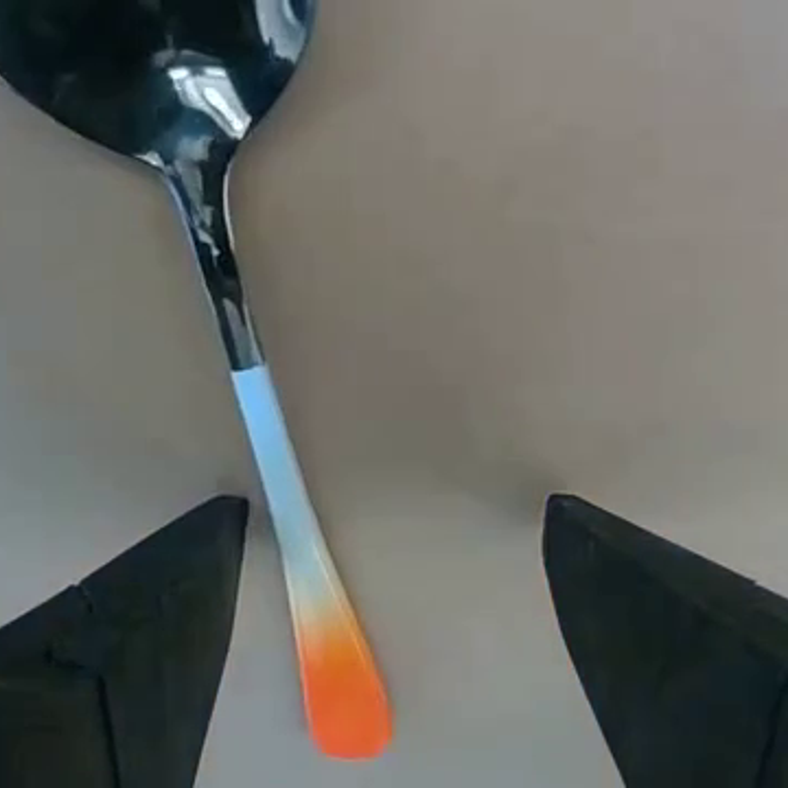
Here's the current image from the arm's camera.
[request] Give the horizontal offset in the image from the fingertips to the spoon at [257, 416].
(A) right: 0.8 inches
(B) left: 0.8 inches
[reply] B
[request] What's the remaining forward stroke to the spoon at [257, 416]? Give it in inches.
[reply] 0.3 inches
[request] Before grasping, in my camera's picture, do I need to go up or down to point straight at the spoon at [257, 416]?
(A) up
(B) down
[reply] A
